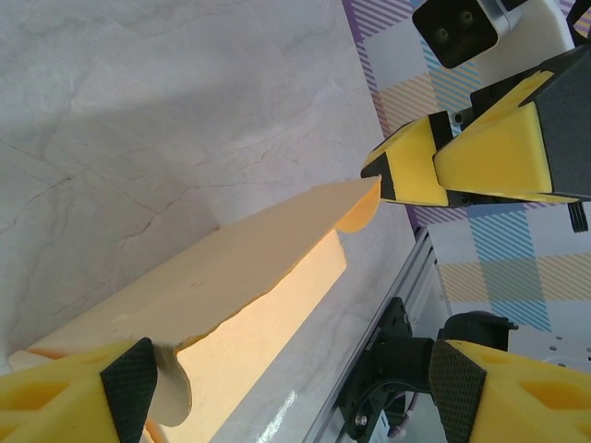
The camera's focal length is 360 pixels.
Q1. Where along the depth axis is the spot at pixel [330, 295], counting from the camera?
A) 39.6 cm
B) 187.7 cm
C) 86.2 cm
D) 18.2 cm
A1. A

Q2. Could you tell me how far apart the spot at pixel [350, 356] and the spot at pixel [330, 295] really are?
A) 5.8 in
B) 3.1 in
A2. B

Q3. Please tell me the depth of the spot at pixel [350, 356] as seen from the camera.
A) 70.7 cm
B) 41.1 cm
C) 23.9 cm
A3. B

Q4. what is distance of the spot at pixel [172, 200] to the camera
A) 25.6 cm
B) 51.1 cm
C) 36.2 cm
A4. A

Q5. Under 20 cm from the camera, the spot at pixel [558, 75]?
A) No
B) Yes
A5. B

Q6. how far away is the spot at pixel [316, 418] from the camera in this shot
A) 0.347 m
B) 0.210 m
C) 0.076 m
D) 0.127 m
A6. A

